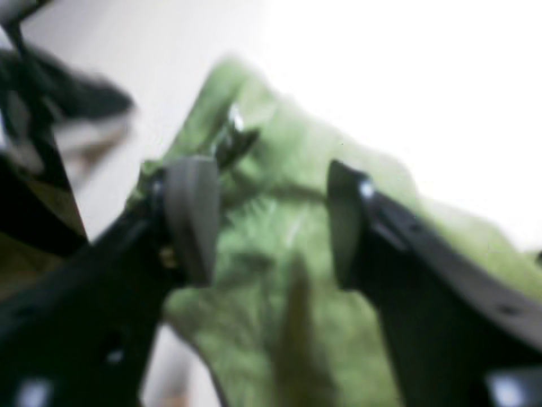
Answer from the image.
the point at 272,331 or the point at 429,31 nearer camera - the point at 272,331
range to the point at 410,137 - 9 inches
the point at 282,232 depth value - 8 inches
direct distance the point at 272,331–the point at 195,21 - 12 inches
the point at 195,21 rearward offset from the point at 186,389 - 5 inches
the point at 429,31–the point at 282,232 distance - 8 inches
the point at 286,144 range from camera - 9 inches
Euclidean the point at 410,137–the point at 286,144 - 3 inches
